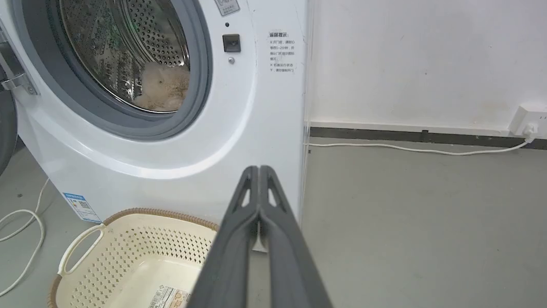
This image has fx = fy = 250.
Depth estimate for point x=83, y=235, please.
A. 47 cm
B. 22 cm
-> A
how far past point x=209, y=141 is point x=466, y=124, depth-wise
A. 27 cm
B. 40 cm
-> B
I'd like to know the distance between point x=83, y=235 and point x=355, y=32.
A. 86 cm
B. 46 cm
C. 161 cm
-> A
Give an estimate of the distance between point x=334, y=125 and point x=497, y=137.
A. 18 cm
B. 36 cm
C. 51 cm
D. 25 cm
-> C
